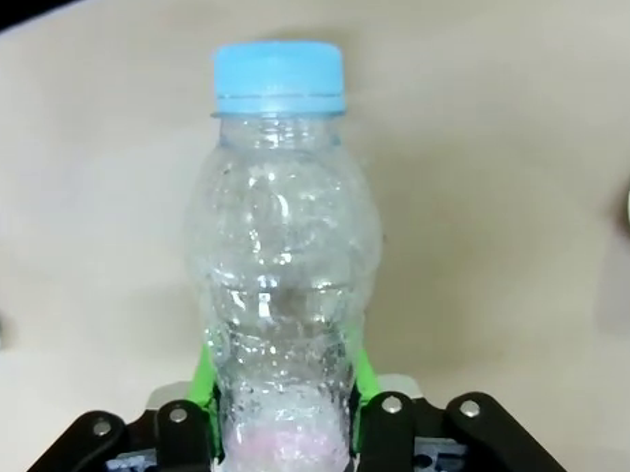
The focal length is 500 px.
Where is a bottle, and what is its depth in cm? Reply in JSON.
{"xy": [282, 232], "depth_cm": 10.4}
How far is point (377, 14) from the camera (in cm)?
13.6
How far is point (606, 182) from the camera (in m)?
0.136
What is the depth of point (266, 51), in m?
0.100
